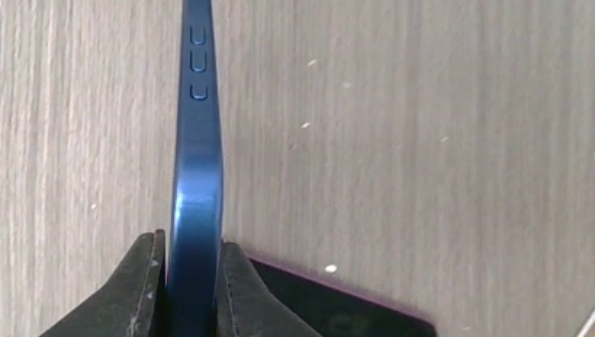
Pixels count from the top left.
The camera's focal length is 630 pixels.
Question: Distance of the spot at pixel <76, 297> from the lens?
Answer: Roughly 33.0 cm from the viewpoint.

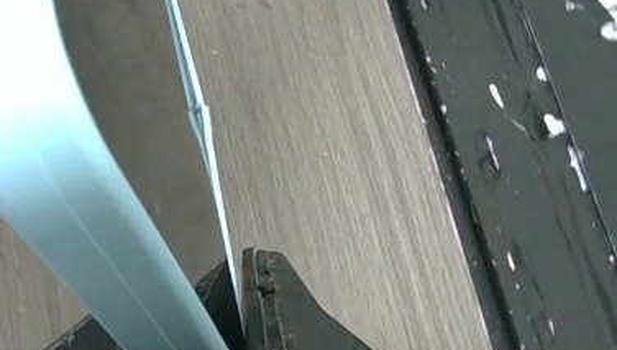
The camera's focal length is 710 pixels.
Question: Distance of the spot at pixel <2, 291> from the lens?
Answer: Roughly 40.2 cm from the viewpoint.

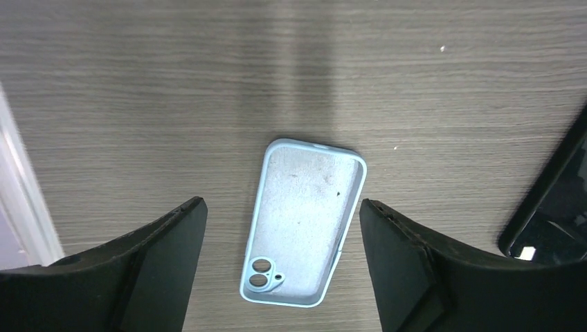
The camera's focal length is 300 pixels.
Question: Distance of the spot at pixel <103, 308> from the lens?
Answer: Roughly 6.5 cm from the viewpoint.

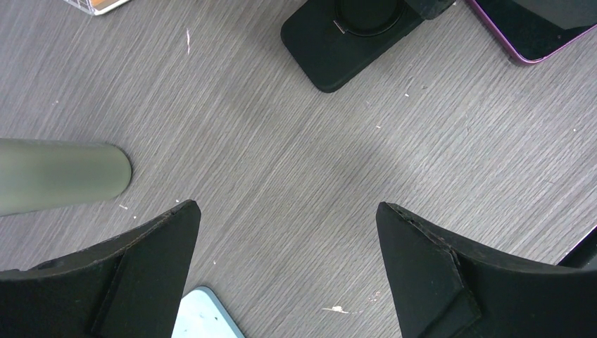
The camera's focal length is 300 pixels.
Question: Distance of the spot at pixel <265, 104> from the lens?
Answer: Roughly 28.4 cm from the viewpoint.

